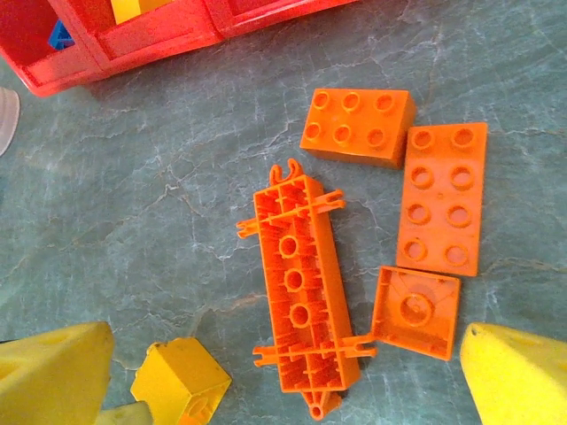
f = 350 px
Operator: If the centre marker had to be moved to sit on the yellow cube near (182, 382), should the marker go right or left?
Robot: Left
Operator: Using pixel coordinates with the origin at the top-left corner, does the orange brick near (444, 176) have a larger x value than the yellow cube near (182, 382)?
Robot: Yes
